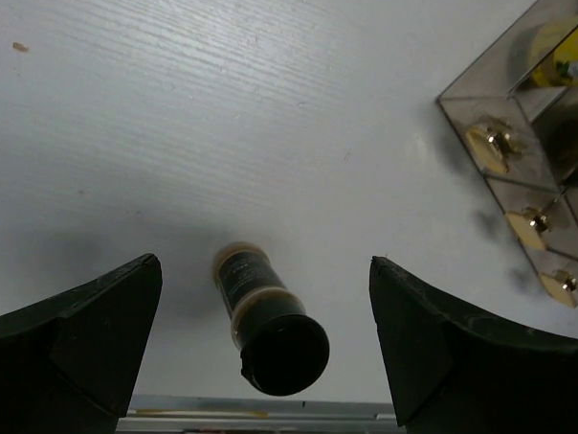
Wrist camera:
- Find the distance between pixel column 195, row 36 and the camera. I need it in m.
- approximately 0.212 m
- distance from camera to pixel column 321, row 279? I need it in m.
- approximately 0.285 m
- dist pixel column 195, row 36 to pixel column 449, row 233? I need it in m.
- approximately 0.241 m
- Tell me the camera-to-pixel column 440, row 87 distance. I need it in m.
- approximately 0.273 m
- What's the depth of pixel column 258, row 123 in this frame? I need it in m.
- approximately 0.237 m
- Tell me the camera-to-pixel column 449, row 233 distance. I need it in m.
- approximately 0.313 m
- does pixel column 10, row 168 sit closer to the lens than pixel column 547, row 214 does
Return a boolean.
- true
